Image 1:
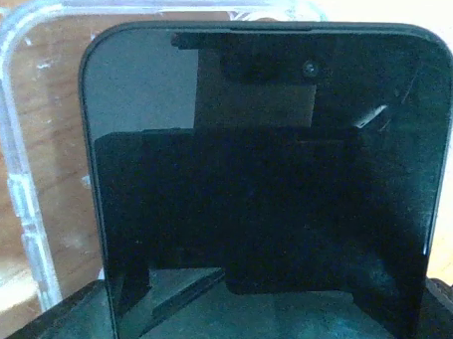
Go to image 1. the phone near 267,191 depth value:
0.078m
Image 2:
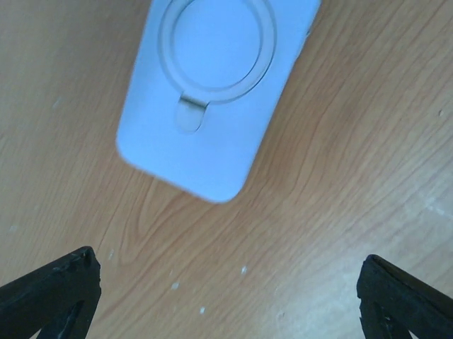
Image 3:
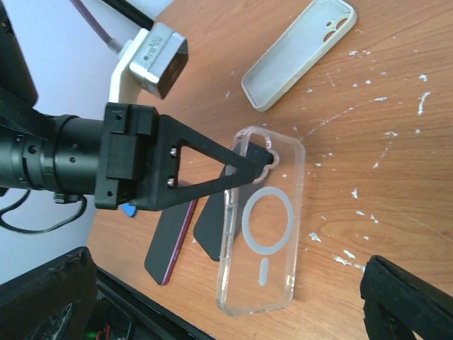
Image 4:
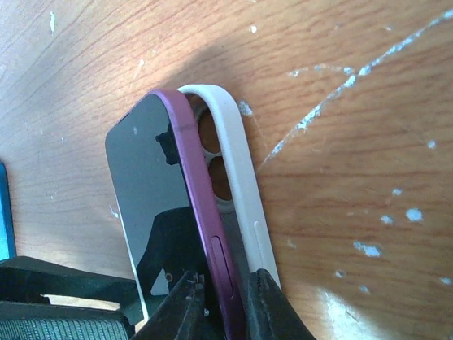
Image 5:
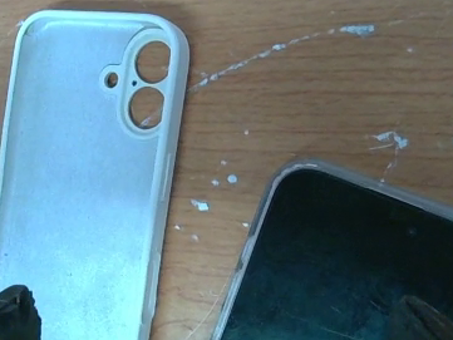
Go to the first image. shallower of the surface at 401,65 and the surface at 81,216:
The surface at 401,65
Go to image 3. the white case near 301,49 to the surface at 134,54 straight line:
0.226m
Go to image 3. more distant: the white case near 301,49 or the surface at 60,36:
The surface at 60,36
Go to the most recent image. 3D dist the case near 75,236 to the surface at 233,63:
0.093m
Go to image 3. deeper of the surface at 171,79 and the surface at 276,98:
The surface at 276,98
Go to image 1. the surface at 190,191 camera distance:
0.079m
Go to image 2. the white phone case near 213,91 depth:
0.137m
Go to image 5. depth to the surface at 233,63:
0.175m
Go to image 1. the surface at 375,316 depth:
0.088m
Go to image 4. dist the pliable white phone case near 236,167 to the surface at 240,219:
0.016m
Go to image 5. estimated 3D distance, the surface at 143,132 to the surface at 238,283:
0.067m
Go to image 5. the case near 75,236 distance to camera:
0.197m
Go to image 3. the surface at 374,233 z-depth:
0.220m
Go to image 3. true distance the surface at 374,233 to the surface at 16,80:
0.270m
